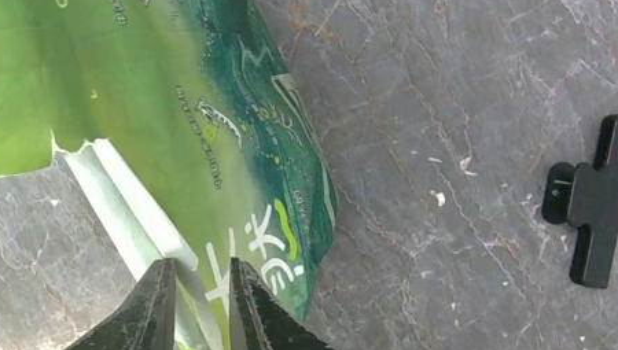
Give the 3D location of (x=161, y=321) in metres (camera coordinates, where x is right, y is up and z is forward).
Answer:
(-0.027, -0.027, 0.104)

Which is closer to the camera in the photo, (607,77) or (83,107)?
(83,107)

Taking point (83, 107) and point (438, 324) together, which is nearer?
point (83, 107)

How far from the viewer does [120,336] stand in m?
0.091

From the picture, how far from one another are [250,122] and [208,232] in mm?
58

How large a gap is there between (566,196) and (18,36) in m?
0.329

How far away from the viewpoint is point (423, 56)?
0.371m

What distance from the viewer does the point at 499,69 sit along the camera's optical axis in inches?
14.75

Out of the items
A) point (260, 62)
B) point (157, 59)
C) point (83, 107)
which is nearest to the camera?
point (83, 107)

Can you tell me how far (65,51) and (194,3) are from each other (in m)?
0.083

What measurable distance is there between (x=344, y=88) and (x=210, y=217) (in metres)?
0.203

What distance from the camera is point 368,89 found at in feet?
1.204

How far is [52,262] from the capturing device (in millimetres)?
346

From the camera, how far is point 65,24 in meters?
0.147

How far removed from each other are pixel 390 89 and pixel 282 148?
0.151 m

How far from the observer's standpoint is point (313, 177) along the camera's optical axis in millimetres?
254

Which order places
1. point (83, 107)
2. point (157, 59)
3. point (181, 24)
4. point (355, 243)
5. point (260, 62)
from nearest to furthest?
point (83, 107), point (157, 59), point (181, 24), point (260, 62), point (355, 243)

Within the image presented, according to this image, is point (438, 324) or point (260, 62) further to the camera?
point (438, 324)

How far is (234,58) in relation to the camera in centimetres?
23.5

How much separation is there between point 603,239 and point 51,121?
0.332 meters

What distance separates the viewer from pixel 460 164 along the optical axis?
0.371 m

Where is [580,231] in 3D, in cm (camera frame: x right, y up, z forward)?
(15.6, -3.4, 37.5)

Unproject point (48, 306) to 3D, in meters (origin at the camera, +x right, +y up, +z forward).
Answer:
(-0.162, -0.082, 0.345)
